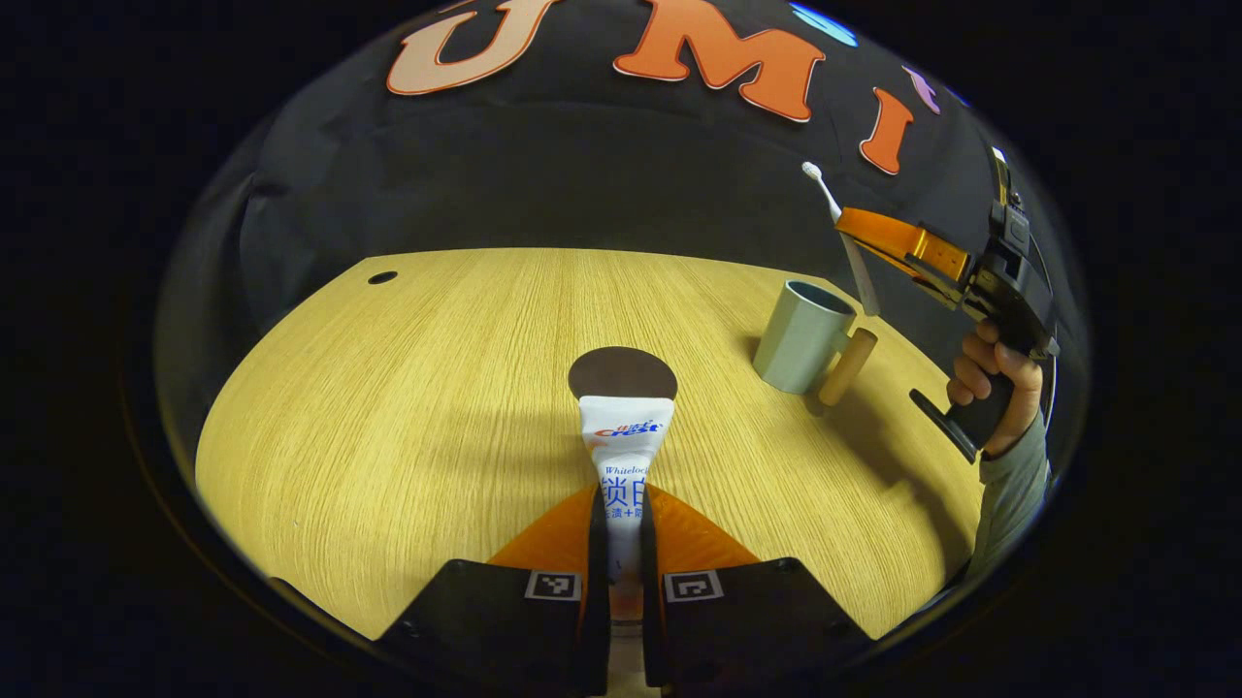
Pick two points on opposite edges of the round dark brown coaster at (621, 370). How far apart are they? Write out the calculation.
Actual size ≈ 9.3 cm
Opposite edges: (569, 373), (672, 373)
Size in the image = 672 − 569 = 103 px
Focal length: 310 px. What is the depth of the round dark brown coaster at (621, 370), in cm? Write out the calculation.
Depth = focal length × actual size / size in the image = 310 × 9.3 / 103 = 28.0 cm
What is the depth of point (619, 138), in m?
0.419
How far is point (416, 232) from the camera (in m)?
0.494
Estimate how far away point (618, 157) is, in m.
0.452
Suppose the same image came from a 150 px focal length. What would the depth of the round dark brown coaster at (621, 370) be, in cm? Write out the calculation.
Depth = focal length × actual size / size in the image = 150 × 9.3 / 103 = 13.5 cm
